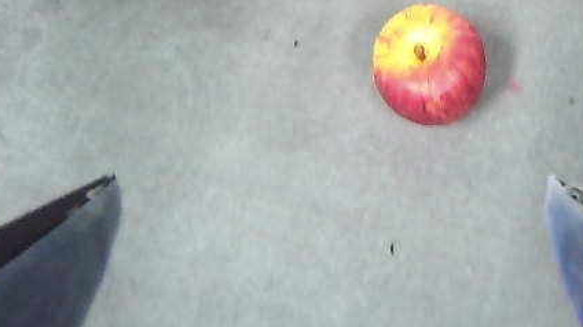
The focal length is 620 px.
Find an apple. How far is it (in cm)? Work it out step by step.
Location: (429, 58)
Edges: (429, 4), (429, 124)
Size in the image = 124 - 4 = 120 px
Physical size: about 7.3 cm
Distance = focal length * physical size / size in the image = 620 * 7.3 / 120 = 37.7 cm
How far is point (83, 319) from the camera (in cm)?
10.8
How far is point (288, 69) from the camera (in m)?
0.450
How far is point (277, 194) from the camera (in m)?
0.409
